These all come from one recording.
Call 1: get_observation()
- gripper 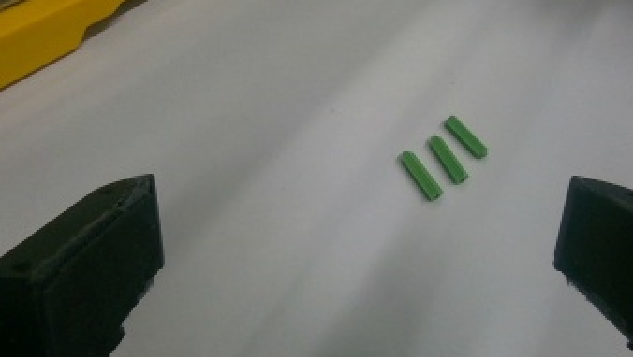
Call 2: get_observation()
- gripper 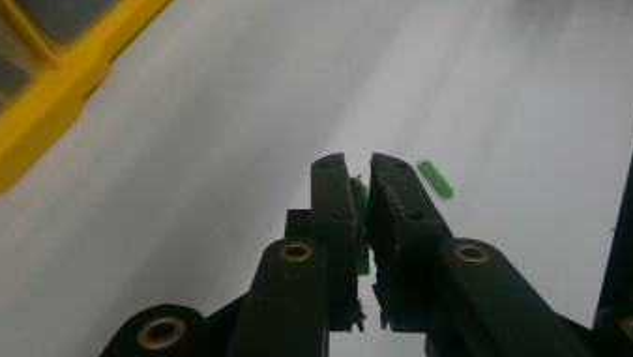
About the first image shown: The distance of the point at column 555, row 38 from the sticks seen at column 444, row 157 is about 0.147 meters.
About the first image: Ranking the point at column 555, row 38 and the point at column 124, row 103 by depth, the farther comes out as the point at column 555, row 38.
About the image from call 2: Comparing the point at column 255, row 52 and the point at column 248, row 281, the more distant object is the point at column 255, row 52.
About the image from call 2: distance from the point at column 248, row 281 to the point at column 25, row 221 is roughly 0.110 meters
